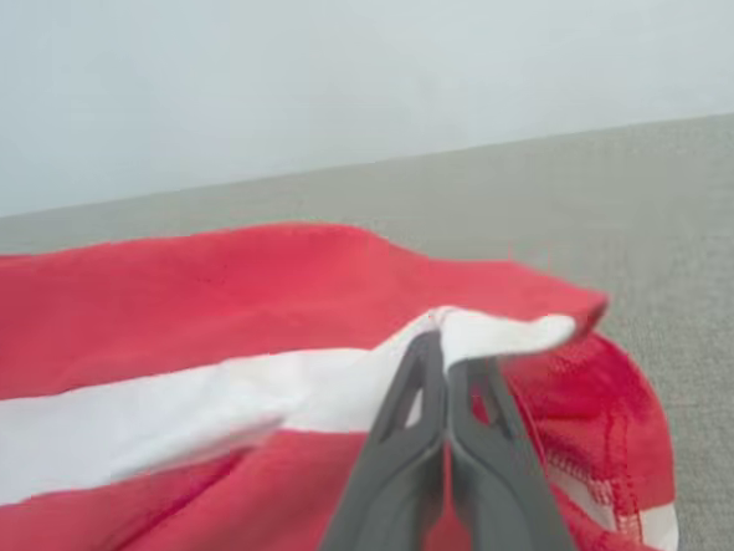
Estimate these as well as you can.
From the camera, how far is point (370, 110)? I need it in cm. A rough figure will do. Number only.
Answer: 62
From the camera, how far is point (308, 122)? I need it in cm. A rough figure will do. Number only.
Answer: 64
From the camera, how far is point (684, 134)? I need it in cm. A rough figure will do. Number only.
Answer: 37
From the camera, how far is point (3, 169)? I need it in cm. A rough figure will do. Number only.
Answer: 76
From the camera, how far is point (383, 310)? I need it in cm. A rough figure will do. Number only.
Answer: 17
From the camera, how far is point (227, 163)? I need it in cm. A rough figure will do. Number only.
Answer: 69
